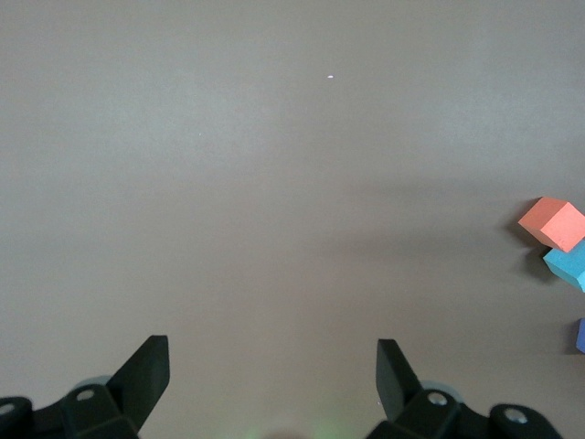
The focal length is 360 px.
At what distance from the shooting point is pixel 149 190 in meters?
0.61

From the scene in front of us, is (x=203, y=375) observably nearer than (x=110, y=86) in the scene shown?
No

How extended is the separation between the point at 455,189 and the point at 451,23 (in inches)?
10.37

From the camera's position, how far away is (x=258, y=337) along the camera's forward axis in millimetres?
666

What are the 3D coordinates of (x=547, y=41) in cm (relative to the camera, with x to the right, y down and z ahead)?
(39.8, -28.6, 55.4)

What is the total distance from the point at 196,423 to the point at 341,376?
310 millimetres

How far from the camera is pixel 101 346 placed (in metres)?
0.68

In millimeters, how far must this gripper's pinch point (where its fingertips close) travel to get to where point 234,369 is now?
571

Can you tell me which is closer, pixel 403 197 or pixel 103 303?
pixel 403 197

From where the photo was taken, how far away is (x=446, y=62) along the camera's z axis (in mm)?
562

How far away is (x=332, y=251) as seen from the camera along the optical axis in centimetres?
63.0

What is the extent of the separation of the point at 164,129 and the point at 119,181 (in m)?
0.12

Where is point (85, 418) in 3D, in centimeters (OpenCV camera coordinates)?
(-5.6, 5.2, 9.4)

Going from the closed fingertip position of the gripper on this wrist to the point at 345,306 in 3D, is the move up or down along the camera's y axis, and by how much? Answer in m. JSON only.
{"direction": "down", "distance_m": 0.091}

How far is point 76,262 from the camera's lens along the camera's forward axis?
2.101 feet

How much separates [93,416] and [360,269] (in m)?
0.57

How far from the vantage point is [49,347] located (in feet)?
2.22

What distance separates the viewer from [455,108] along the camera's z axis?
0.58 m

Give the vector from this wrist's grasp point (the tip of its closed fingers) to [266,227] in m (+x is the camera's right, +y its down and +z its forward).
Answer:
(-0.040, -0.055, 0.458)

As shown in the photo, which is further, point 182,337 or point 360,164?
point 182,337

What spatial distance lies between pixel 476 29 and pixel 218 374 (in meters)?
0.75

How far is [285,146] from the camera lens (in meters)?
0.59

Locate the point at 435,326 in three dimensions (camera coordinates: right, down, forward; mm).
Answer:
(261, 193, 656)

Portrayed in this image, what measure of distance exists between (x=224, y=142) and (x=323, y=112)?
171 millimetres

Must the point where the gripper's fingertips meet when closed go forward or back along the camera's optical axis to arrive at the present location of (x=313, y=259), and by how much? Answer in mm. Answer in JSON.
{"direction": "forward", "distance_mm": 469}
